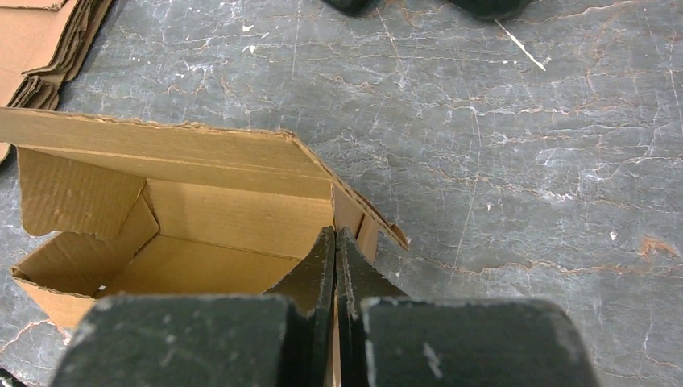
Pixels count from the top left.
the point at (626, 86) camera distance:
23.3 cm
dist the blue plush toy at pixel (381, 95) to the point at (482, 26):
No blue plush toy in this image
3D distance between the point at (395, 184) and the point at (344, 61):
11.6 cm
